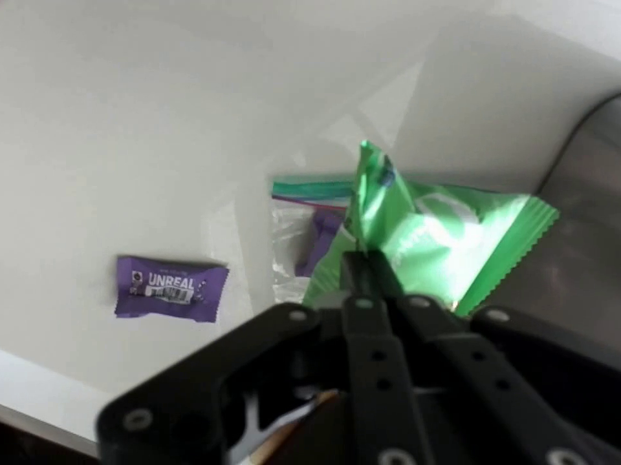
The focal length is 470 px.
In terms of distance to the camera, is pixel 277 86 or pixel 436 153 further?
pixel 436 153

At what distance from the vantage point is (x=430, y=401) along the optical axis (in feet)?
0.312

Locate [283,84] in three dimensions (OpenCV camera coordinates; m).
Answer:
(-0.015, -0.082, 0.262)

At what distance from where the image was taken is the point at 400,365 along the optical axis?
0.096m

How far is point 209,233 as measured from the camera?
311 millimetres

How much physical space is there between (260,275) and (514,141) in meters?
0.194

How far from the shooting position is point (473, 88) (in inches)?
11.49

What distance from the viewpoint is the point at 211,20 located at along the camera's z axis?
0.234 m

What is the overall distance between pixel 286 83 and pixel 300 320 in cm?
17.8

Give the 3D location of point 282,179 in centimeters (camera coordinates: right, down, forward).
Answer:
(-1.8, -3.3, 29.8)

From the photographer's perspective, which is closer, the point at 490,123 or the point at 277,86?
the point at 277,86

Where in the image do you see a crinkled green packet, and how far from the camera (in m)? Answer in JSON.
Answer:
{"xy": [441, 238], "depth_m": 0.166}

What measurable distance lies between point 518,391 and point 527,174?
0.937 ft

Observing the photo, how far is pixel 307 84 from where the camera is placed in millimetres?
265

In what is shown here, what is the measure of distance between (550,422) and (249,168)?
0.765ft

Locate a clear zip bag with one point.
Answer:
[287, 258]

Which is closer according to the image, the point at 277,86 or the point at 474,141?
the point at 277,86

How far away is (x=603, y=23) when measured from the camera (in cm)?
28.6

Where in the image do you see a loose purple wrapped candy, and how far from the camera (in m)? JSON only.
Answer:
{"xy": [170, 289], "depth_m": 0.315}

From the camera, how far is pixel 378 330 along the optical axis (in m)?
0.112
